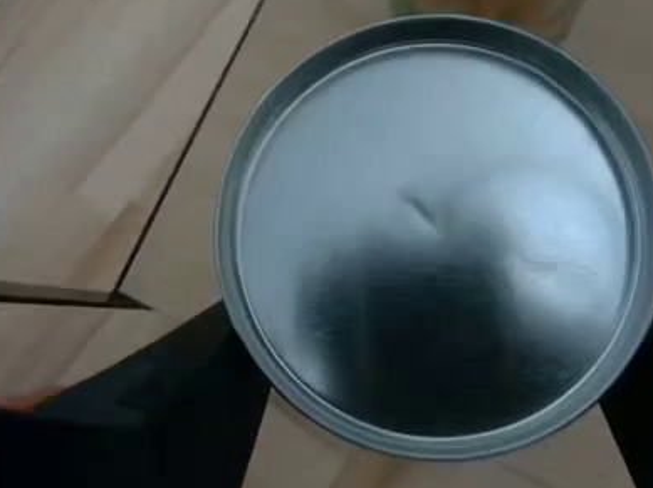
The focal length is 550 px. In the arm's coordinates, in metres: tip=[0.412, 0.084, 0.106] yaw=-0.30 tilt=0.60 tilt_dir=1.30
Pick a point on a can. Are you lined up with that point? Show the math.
Can: pixel (440, 223)
Where the gripper would land if it went straight down: (436, 314)
Error right in the image ≈ 0.000 m
Error up in the image ≈ 0.011 m
Image right, in the arm's axes = (cos(yaw), sin(yaw)) = (cos(-0.30), sin(-0.30)) = (0.955, -0.296)
Image up, in the arm's axes = (-sin(yaw), cos(yaw)) = (0.296, 0.955)
Move = error right × image right + error up × image up = 0.000 × (0.955, -0.296) + 0.011 × (0.296, 0.955) = (0.003, 0.011) m
Goal = tip + move = (0.412, 0.084) + (0.003, 0.011) = (0.415, 0.095) m
Distance to move = √(0.003² + 0.011²) = 0.011 m
Lined up (within 0.02 m)? 0.011 < 0.02, so yes
